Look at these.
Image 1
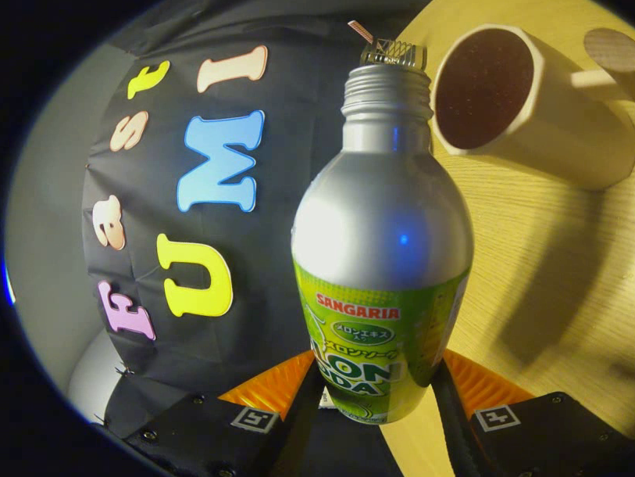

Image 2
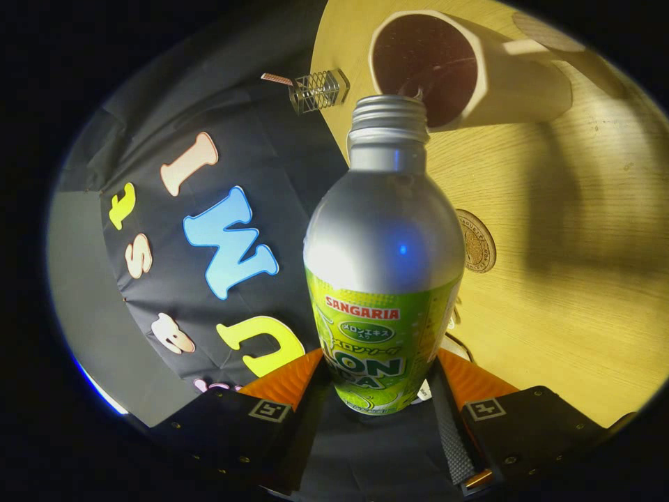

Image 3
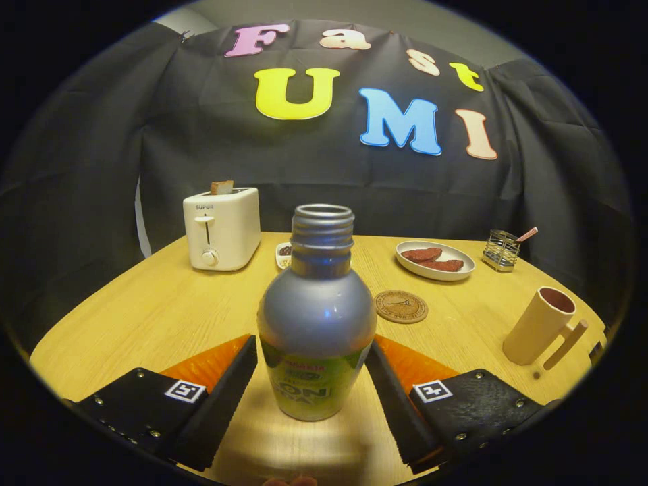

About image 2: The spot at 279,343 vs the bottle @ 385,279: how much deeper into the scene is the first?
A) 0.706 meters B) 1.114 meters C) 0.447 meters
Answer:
A
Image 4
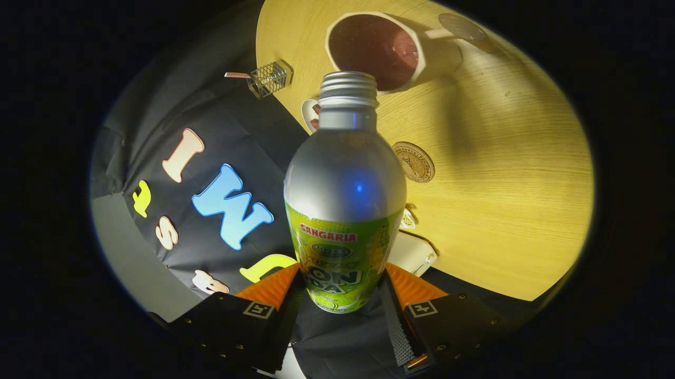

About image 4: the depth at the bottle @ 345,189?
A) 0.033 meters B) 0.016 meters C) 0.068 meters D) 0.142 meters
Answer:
C
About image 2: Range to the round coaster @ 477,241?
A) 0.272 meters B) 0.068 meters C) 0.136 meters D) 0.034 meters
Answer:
A
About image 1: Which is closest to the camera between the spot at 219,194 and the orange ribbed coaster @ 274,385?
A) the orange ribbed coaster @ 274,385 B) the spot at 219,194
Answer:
A
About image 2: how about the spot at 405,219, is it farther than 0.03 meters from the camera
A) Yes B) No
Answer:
A
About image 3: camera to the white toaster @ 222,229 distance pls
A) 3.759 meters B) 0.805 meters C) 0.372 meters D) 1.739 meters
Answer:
C
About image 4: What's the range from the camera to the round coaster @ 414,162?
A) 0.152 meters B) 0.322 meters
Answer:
B
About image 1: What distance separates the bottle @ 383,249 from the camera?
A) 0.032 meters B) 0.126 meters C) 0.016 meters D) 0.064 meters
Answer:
D
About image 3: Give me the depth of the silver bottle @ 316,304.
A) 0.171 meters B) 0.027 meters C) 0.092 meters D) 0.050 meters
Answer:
C
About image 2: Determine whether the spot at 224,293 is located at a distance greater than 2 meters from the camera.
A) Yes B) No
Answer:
B
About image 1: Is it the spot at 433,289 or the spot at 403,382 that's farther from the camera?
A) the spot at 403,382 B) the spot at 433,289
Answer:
A
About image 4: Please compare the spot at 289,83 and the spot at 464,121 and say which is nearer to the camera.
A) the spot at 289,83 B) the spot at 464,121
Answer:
B
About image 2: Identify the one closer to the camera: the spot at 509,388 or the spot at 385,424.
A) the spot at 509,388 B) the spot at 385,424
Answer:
A
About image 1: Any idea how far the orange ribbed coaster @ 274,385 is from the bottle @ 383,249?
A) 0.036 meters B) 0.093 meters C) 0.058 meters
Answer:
B
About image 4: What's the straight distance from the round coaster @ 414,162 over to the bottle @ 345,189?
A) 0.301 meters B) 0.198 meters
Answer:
A
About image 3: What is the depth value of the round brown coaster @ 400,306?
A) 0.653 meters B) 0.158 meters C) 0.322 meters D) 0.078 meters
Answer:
C
